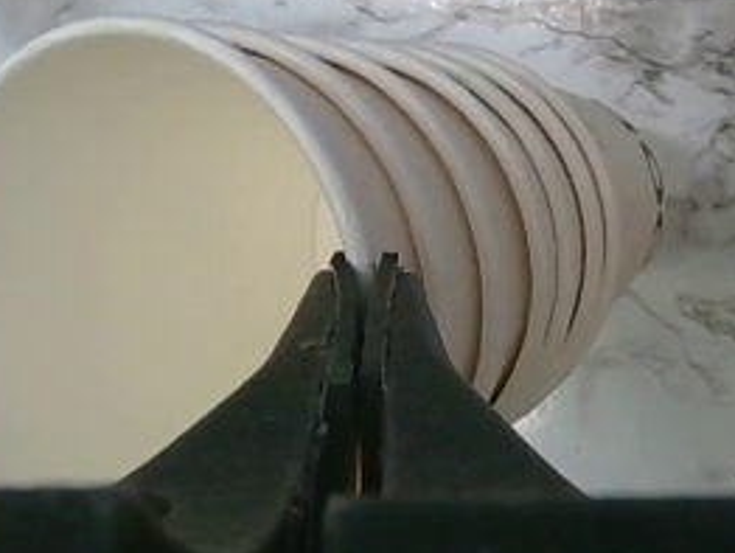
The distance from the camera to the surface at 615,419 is 38 cm.
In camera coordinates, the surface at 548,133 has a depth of 23 cm.
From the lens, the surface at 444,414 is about 9 cm away.
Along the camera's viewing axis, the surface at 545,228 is 21 cm out.
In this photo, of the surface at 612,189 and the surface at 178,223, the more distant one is the surface at 612,189.
